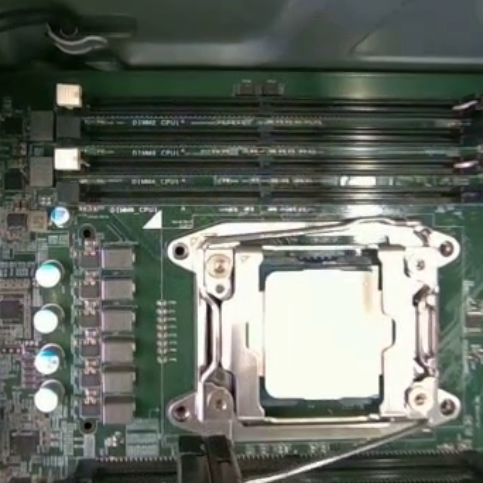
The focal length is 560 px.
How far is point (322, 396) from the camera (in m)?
0.186
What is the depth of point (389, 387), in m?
0.189
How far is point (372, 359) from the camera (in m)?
0.187
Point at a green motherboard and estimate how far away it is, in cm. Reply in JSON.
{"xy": [31, 191], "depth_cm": 19.2}
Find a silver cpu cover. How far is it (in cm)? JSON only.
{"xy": [318, 312], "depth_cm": 18.7}
